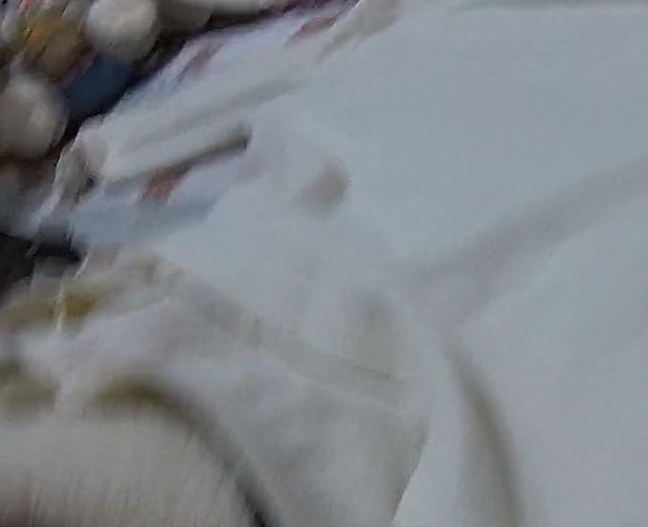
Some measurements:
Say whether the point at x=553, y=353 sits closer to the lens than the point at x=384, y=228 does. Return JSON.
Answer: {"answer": true}
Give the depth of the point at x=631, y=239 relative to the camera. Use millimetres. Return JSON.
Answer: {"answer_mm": 316}
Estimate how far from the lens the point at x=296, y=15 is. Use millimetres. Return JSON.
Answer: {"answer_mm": 939}
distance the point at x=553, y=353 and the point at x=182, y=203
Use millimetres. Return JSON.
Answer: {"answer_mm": 461}
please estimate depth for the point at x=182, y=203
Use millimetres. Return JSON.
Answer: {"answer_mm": 675}
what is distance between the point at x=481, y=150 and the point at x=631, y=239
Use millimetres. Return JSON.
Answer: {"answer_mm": 141}
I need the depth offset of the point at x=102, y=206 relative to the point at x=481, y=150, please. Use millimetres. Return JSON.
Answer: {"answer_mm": 367}
